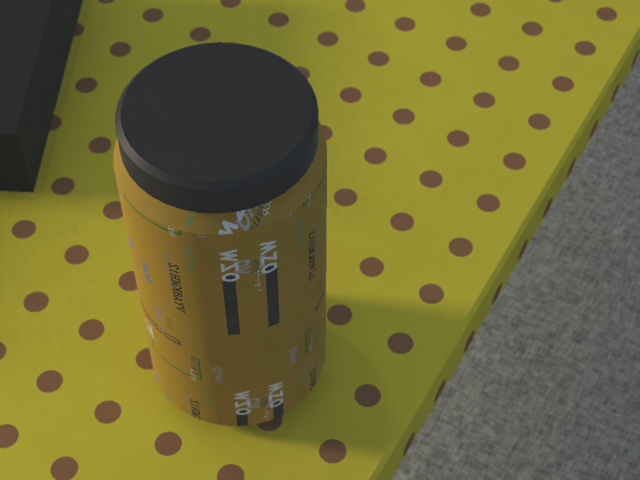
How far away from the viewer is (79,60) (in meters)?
0.621

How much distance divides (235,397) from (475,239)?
5.59 inches

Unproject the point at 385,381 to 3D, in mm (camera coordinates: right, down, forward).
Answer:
(26, 57, 508)

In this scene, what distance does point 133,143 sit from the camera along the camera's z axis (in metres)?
0.390

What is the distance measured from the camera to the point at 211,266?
16.01 inches

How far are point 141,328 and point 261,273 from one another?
0.412ft

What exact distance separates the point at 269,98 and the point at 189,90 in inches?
1.03

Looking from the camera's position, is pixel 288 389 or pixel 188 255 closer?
pixel 188 255

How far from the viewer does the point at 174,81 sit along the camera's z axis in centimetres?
40.6

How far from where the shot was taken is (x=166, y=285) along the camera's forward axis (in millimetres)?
424

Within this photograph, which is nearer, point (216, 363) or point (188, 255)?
point (188, 255)

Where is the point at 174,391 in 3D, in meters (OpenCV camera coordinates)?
(-0.056, 0.058, 0.485)

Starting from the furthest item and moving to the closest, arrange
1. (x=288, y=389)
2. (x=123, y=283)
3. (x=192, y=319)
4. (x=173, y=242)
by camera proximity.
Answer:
(x=123, y=283) > (x=288, y=389) > (x=192, y=319) > (x=173, y=242)

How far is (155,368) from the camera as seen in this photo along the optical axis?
492mm

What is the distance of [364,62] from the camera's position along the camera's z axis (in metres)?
0.621

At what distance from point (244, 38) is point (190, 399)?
0.727 ft

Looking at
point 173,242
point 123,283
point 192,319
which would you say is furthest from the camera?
point 123,283

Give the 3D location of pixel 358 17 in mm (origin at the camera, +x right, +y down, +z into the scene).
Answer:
(20, -113, 641)

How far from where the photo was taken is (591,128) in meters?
0.615

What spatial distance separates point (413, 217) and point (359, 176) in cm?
3.4

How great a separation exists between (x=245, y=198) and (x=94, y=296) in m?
0.169

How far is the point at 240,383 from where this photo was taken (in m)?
0.464
